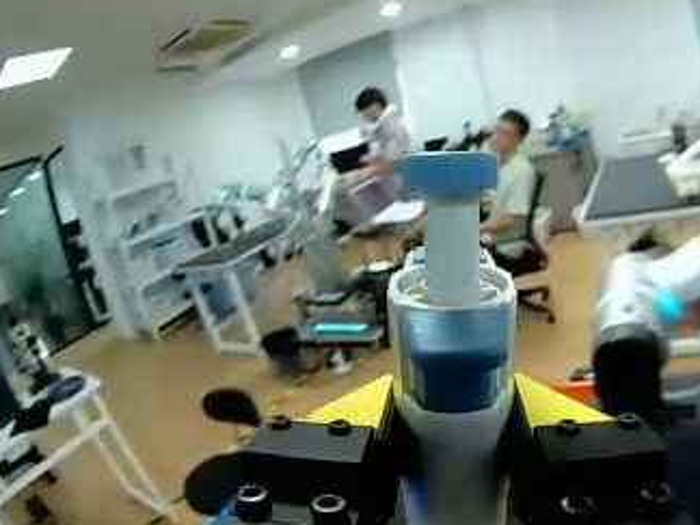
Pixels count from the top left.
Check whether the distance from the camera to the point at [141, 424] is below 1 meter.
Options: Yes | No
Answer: No
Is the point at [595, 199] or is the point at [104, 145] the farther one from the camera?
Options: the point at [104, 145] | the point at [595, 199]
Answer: the point at [104, 145]
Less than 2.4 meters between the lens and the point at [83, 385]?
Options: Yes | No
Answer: Yes
